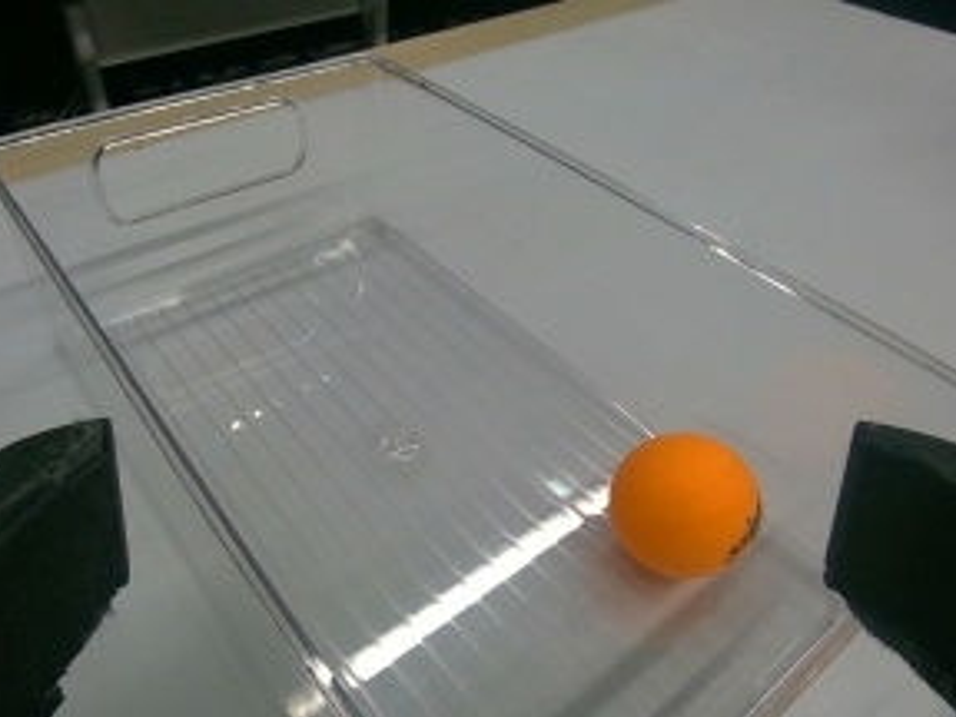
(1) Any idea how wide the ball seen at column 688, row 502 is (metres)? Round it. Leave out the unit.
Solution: 0.04
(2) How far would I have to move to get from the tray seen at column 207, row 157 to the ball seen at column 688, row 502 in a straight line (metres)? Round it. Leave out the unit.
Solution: 0.32
